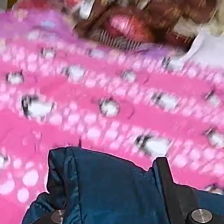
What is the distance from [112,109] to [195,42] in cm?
43.8

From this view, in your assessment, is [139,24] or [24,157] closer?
[24,157]

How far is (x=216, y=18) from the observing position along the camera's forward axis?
90.8 centimetres

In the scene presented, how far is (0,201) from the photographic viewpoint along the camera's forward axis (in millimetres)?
247

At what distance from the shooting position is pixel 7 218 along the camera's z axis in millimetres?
234

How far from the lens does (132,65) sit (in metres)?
0.60

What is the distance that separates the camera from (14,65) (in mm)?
491

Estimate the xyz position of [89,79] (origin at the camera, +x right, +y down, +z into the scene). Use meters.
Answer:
(-0.044, -0.062, 0.502)

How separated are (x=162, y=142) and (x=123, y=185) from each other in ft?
0.97

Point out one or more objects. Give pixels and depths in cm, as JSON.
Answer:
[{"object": "pink penguin-print cover", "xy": [46, 110], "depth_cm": 39.2}]

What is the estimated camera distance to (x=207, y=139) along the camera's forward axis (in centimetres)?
42.4

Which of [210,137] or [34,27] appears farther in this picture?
[34,27]

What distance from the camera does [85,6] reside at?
865 mm

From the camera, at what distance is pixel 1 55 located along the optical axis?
0.51 metres

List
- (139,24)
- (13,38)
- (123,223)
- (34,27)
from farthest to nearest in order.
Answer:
(139,24), (34,27), (13,38), (123,223)

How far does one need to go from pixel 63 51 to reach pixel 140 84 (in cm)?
19.5

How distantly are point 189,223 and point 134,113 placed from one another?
36.3cm

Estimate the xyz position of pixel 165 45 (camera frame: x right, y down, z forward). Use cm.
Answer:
(17.7, -22.2, 84.9)
